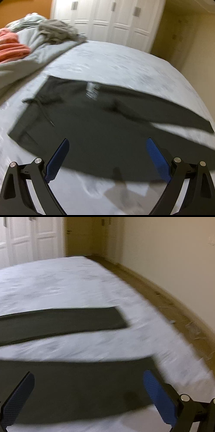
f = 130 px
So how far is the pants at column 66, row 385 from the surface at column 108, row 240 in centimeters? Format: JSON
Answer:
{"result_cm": 356.0}
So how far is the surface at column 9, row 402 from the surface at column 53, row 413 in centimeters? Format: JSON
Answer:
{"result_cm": 16.1}
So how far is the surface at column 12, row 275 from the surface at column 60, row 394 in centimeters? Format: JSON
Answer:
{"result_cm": 103.8}
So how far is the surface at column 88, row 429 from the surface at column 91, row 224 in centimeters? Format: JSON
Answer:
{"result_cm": 449.0}
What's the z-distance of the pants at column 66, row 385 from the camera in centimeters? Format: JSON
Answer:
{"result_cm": 22.2}
